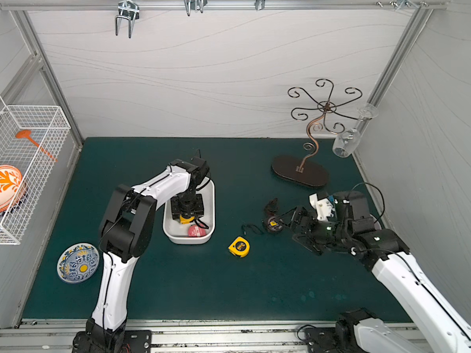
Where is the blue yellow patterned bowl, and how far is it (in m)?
(80, 260), 0.884 m
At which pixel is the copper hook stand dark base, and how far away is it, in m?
(306, 169), 1.110 m
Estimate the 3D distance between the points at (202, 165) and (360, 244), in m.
0.46
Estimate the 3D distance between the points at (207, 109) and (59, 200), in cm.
66.4
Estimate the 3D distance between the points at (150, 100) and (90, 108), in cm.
24.2
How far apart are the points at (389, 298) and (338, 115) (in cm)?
53.1
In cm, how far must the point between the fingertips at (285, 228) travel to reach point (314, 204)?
10.0
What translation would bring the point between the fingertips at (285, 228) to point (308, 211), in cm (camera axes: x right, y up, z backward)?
3.4, 5.7, 8.2
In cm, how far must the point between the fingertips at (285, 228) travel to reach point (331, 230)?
14.7
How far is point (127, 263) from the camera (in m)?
0.58
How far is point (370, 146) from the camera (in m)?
1.16
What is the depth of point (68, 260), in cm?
86.5
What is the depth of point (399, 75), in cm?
99.9
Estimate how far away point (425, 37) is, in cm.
89.5
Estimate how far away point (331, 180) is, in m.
1.10
